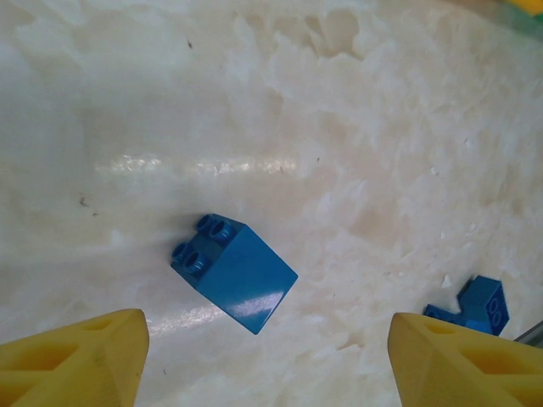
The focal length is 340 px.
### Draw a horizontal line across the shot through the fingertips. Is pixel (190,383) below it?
Yes.

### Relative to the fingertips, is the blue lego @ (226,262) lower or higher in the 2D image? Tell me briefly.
The blue lego @ (226,262) is higher in the 2D image.

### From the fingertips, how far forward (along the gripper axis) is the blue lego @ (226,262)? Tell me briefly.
The gripper's remaining advance to be level with the blue lego @ (226,262) is 3.9 cm.

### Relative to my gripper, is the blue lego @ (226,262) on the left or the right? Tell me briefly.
Measured against the claw, the blue lego @ (226,262) lies left.

